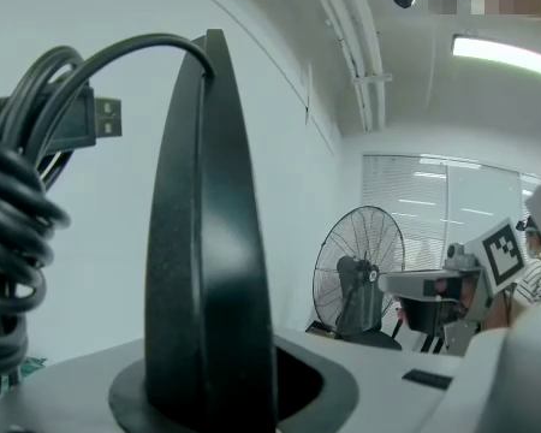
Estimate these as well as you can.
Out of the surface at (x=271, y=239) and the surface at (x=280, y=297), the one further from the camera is the surface at (x=280, y=297).
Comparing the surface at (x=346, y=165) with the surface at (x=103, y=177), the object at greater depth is the surface at (x=346, y=165).
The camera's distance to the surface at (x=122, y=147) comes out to 0.343 metres.
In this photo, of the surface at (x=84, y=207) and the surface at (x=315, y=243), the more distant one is the surface at (x=315, y=243).
